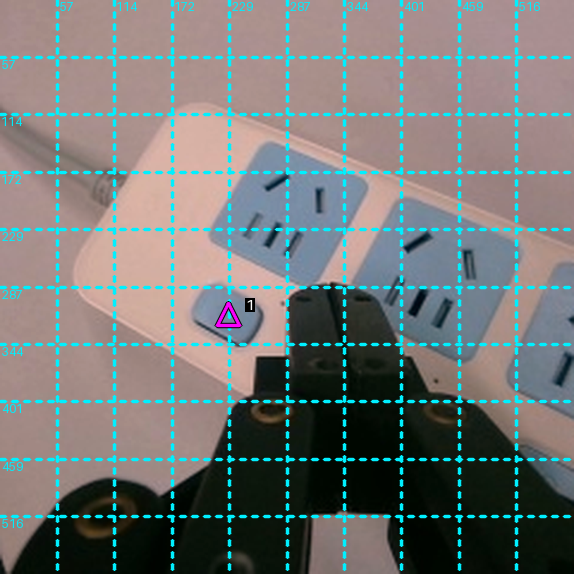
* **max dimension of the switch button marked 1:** 0.02 m
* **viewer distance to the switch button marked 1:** 0.14 m
